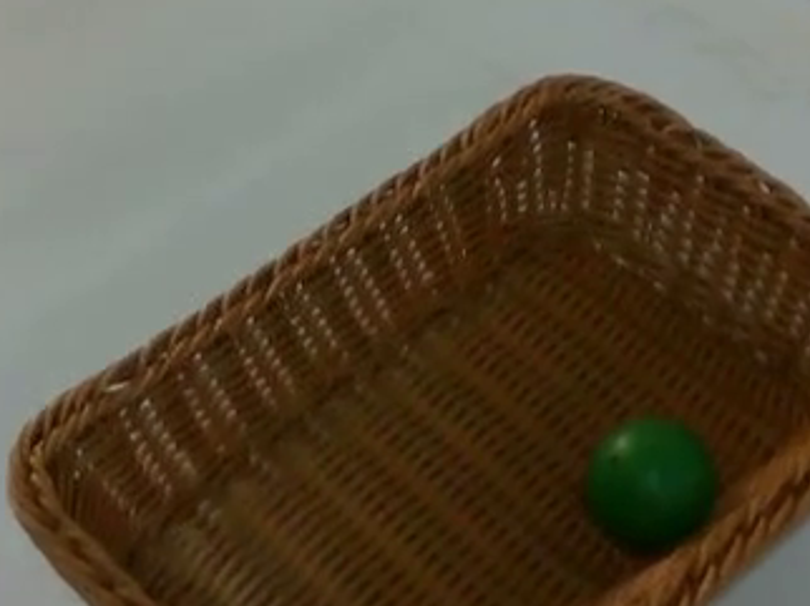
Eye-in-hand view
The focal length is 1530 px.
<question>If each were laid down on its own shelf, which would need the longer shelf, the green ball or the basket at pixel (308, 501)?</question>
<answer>the basket</answer>
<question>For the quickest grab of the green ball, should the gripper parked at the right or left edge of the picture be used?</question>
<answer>right</answer>
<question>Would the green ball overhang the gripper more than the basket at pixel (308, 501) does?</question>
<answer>no</answer>
